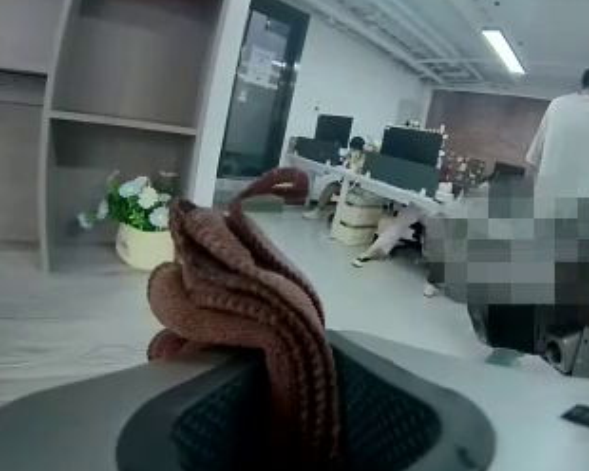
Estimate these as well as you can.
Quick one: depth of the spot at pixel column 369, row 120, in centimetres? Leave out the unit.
433.8

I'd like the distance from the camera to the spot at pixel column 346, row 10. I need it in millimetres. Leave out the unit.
3061

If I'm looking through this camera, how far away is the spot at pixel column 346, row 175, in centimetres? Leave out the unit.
284.6

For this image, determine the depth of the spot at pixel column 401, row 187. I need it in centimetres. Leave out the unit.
242.9

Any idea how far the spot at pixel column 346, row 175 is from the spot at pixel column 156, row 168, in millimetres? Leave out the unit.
2452

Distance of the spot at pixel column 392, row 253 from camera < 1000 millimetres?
no

